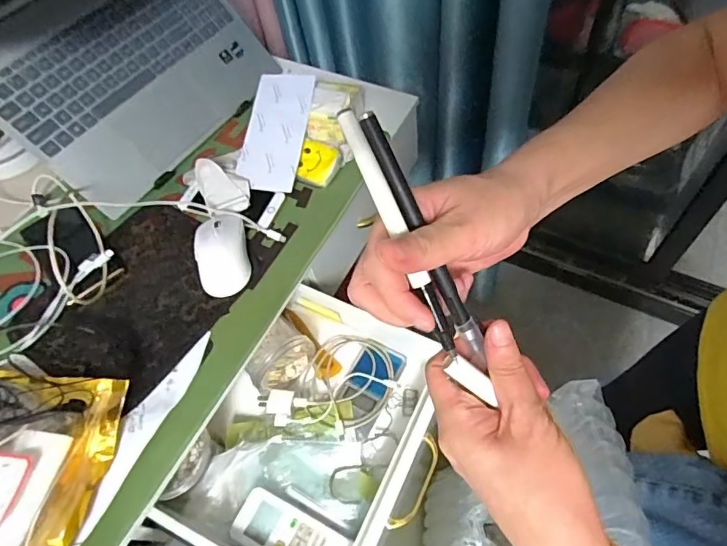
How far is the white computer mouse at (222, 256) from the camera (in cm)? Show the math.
Opposite edges: (214, 214), (229, 297)
Actual size across the line of sight ~ 10.4 cm
Apparent size = sqrt((229 - 214)**2 + (297 - 214)**2) = 84 px
Focal length ~ 480 px
Depth = focal length * actual size / apparent size = 480 * 10.4 / 84 = 59.4 cm
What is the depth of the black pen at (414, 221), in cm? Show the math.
Opposite edges: (369, 112), (483, 371)
Actual size across the line of sight ~ 14.2 cm
Apparent size = sqrt((483 - 369)**2 + (371 - 112)**2) = 283 px
Depth = focal length * actual size / apparent size = 480 * 14.2 / 283 = 24.1 cm
